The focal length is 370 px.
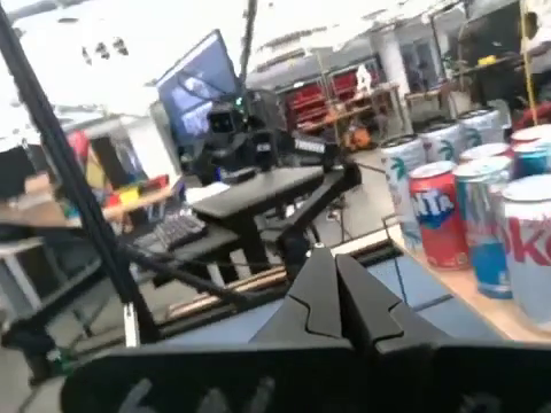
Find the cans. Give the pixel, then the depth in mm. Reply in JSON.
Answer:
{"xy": [524, 218], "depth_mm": 274}

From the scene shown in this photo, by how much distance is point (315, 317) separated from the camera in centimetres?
6.7

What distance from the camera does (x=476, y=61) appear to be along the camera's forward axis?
159.21 inches

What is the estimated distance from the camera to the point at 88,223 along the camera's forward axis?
80.9cm

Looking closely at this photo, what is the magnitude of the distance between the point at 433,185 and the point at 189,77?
117.0cm

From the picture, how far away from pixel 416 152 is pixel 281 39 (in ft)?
15.346

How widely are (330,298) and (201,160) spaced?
0.658 meters

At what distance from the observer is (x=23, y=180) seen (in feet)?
7.283

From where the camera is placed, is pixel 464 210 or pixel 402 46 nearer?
pixel 464 210

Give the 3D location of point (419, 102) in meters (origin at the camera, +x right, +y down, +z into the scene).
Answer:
(1.823, -1.311, 4.573)

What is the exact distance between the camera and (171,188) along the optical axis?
216.3 cm

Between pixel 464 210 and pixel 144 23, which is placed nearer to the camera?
pixel 464 210

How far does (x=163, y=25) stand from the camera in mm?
3600

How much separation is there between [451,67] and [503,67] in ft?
1.922

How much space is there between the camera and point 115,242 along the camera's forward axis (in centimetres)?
83.4

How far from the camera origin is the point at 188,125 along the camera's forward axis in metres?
1.514

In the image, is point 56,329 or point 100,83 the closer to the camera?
point 56,329

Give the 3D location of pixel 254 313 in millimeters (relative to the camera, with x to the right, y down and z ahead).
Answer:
(-47, 244, 848)
